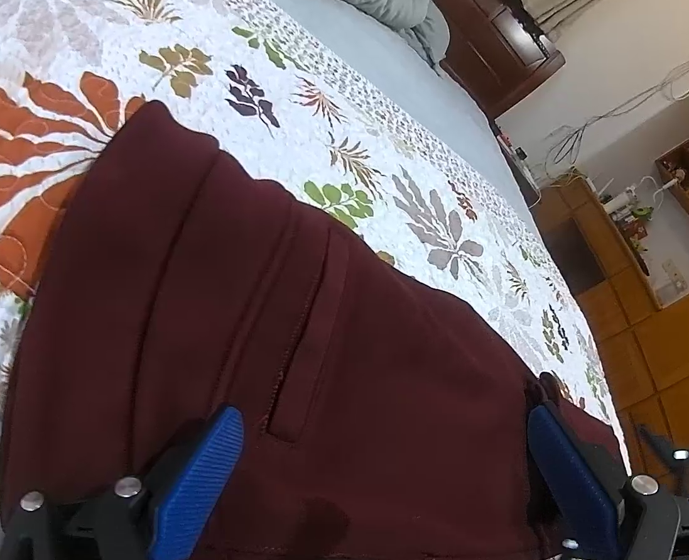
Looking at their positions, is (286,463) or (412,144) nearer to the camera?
(286,463)

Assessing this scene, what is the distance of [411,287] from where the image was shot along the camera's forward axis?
0.260 m

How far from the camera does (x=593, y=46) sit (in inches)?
59.23

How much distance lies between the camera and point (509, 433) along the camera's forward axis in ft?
0.868

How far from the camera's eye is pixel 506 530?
20.5 cm

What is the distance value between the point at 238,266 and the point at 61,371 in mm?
75

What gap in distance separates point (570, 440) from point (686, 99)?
2944 mm

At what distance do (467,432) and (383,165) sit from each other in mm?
318

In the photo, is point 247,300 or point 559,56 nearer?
point 247,300

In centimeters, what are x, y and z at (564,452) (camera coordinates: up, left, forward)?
(-4.2, -5.2, 7.6)

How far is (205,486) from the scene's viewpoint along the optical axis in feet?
0.267

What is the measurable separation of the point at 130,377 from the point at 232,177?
86mm

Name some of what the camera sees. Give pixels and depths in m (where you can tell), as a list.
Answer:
- dark wooden headboard (499, 53): 1.578 m
- floral quilt (41, 28)

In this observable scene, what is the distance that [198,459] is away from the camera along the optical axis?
0.082 metres

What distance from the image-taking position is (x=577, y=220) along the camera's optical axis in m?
1.964

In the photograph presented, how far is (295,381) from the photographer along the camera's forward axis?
15.0 centimetres

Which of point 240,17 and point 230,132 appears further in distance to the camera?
point 240,17

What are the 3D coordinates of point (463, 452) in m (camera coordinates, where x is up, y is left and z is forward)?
(-0.108, -0.073, 0.216)
